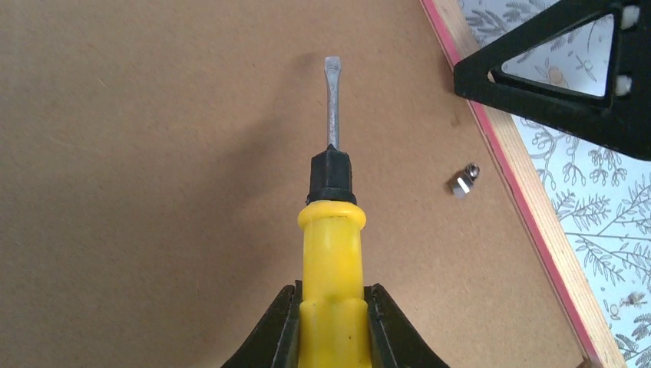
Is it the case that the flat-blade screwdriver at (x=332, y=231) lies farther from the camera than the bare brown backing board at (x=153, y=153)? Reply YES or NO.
NO
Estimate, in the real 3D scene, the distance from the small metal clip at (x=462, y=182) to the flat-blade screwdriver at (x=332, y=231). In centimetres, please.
Around 10.1 centimetres, point to point.
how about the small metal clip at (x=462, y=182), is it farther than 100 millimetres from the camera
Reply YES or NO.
YES
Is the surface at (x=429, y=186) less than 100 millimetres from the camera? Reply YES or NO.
NO
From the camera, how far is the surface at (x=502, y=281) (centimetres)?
That's 16.4 centimetres.
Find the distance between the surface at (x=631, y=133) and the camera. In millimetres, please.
The depth is 110 millimetres.
